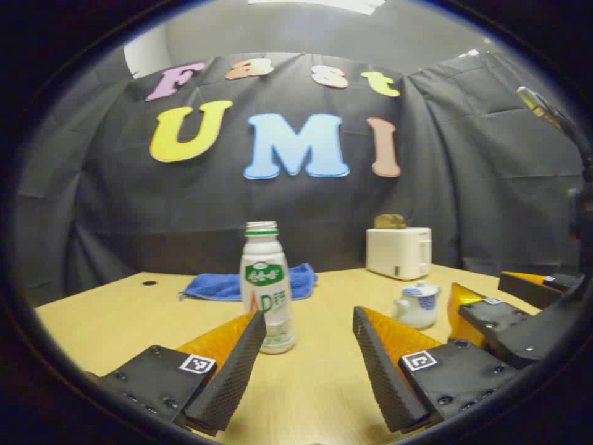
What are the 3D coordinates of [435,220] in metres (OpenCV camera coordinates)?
(0.613, -0.010, 0.716)

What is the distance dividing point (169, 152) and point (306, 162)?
1.909ft

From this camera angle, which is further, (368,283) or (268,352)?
(368,283)

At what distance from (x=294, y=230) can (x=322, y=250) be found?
0.126 metres

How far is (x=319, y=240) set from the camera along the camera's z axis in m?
0.684

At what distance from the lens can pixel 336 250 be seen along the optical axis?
2.252 ft

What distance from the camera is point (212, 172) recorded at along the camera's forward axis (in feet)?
2.218

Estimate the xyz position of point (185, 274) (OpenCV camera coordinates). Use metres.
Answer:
(-0.442, 0.227, 0.667)

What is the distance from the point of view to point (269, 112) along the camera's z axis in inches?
27.53

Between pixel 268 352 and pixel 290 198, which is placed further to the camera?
pixel 290 198

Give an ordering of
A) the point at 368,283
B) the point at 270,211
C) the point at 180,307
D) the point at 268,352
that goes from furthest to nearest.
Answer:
1. the point at 270,211
2. the point at 368,283
3. the point at 180,307
4. the point at 268,352

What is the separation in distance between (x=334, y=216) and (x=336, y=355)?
1.775 feet

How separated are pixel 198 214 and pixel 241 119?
46.4cm

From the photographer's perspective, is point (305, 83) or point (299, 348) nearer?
point (299, 348)

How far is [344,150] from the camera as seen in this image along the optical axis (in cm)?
70.3

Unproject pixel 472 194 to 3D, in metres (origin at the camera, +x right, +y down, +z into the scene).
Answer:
(0.732, -0.139, 0.575)

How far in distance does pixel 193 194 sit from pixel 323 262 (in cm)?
56.6

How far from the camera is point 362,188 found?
700 mm

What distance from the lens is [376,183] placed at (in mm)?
706

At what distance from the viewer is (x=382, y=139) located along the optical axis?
72.2 centimetres

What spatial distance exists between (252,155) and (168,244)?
0.510 meters

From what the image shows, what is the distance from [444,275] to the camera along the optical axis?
0.475m

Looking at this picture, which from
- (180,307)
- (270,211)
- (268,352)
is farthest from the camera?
(270,211)
